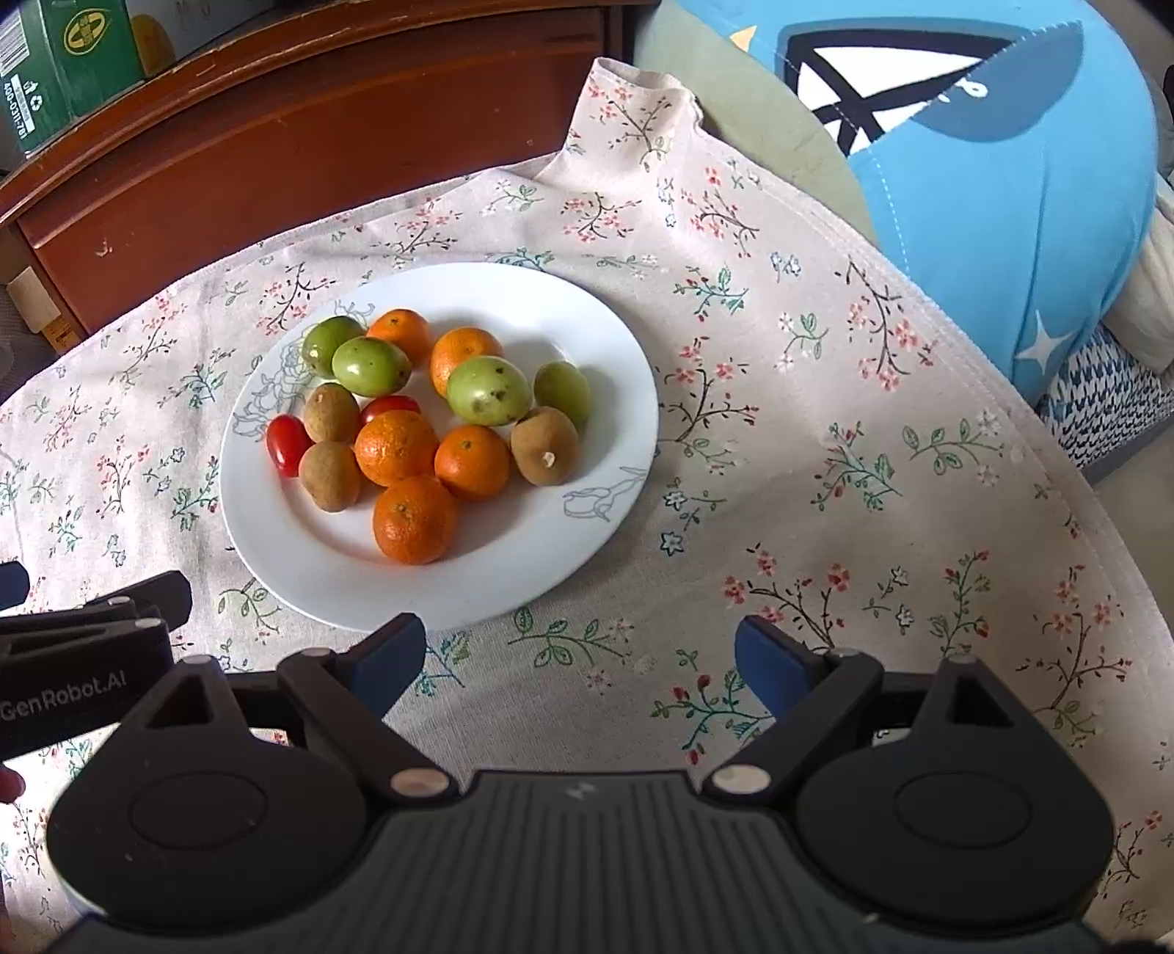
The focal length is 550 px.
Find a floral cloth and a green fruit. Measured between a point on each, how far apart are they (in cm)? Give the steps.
Floral cloth: at (850, 478), depth ≈ 22.8 cm
Green fruit: at (486, 389), depth ≈ 19.6 cm
Difference across the image ≈ 16.1 cm
Depth difference = 22.8 - 19.6 = 3.2 cm
Distance = √(difference across the image² + depth difference²) = √(16.1² + 3.2²) = 16.4 cm
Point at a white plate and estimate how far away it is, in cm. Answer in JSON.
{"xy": [523, 541], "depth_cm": 20.5}
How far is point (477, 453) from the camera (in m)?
0.204
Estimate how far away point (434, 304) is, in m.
0.275
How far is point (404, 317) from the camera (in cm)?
24.1
